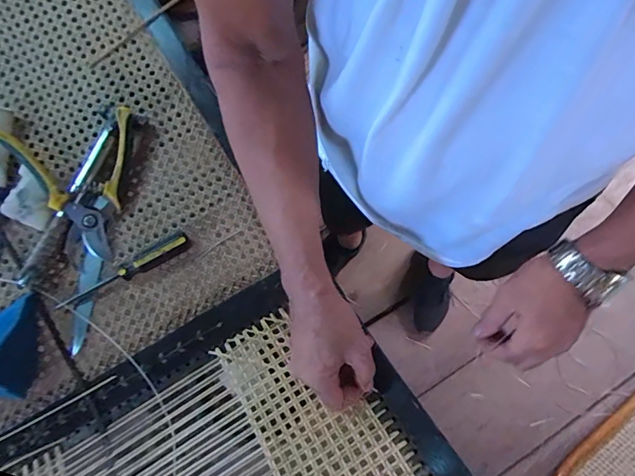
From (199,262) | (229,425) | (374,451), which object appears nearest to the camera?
(374,451)

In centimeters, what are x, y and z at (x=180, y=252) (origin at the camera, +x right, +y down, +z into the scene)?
(-16.5, 1.8, 50.5)

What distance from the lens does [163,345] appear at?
496 millimetres

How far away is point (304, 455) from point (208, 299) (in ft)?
0.677

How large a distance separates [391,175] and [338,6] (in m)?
0.134

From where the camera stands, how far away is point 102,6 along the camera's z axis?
1.771 ft

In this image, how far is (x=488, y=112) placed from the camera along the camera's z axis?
244 millimetres

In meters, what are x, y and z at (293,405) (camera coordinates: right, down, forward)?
(-0.026, 0.186, 0.457)

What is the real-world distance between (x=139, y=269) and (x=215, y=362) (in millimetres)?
143

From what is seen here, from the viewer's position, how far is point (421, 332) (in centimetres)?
121.5

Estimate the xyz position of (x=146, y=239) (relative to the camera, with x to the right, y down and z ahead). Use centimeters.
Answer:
(-20.8, 0.1, 51.2)

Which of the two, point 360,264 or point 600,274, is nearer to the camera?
point 600,274

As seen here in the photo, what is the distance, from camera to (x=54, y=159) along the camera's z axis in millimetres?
518

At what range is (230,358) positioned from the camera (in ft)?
1.616

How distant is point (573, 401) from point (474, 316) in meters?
0.382

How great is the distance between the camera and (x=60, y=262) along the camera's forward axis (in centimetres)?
49.6

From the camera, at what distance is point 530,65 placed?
20.8cm

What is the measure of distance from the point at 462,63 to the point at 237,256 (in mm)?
359

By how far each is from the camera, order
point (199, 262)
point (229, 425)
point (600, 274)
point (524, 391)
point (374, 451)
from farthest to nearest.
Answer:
1. point (524, 391)
2. point (199, 262)
3. point (229, 425)
4. point (374, 451)
5. point (600, 274)

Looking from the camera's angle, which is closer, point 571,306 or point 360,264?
point 571,306

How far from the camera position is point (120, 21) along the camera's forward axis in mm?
539

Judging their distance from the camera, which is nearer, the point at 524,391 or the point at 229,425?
the point at 229,425

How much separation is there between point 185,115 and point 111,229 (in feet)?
0.552
